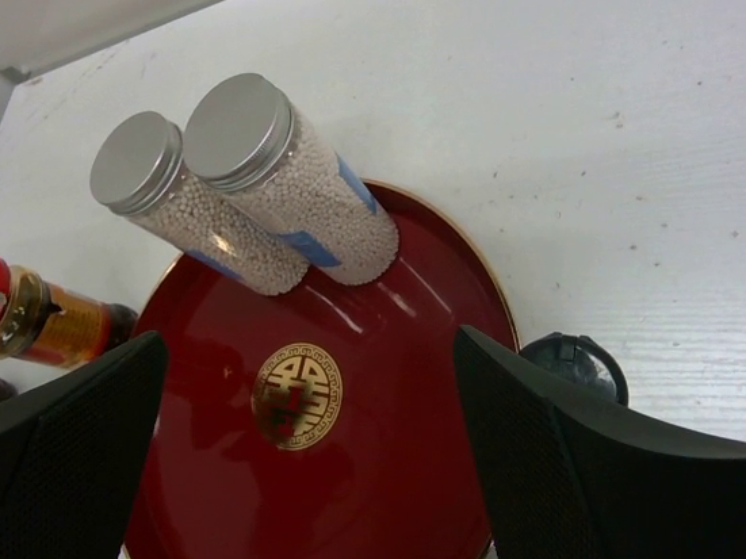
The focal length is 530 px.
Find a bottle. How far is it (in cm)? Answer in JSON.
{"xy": [252, 148], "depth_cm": 23.7}
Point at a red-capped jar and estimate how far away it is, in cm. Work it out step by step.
Location: (39, 321)
Edge pixels: (30, 360), (51, 283)
Apparent span = sqrt((51 - 30)^2 + (360 - 283)^2) = 80 px
Physical span: about 5.6 cm
Distance from the camera = focal length * physical span / apparent span = 530 * 5.6 / 80 = 37.1 cm
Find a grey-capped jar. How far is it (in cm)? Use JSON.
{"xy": [141, 179], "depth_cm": 26.9}
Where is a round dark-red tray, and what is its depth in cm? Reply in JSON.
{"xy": [370, 506], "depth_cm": 30.6}
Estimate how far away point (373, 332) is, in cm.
34.5
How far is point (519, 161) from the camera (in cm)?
34.0
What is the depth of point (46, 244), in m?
0.576
